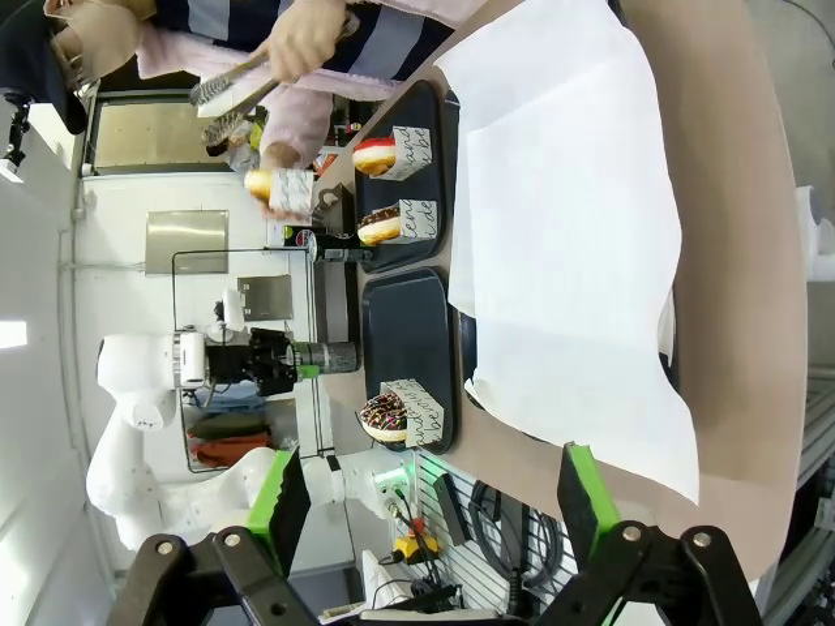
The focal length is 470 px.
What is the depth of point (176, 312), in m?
3.829
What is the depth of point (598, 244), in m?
0.371
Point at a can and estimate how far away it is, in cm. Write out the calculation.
Pixel: (329, 248)
Edges: (308, 248), (368, 248)
Apparent size = 368 - 308 = 60 px
Real size ~ 10.8 cm
Distance = focal length * real size / apparent size = 470 * 10.8 / 60 = 84.6 cm
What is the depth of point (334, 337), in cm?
113.7
